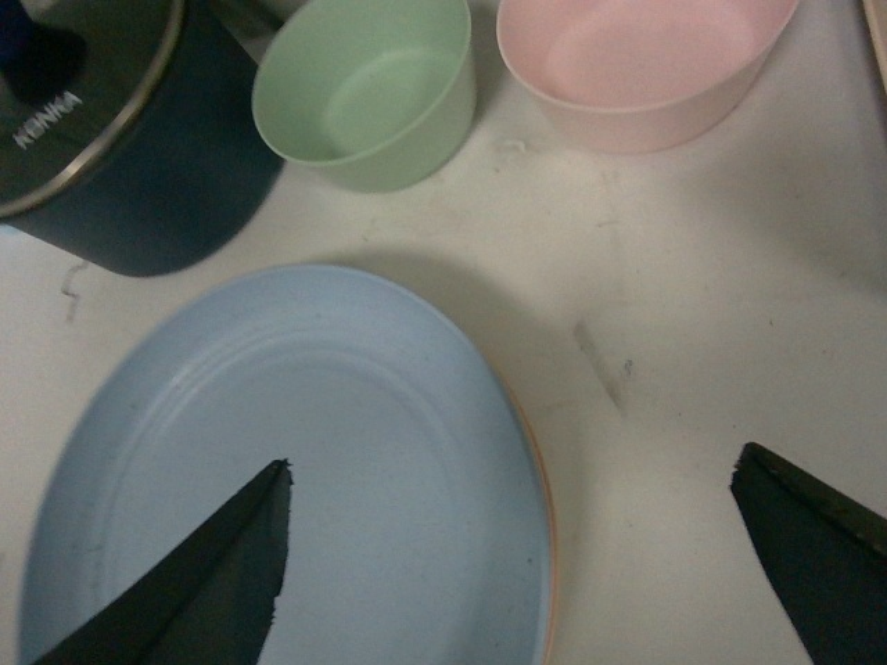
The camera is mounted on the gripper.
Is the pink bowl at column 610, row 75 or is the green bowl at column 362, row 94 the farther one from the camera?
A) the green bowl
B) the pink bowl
A
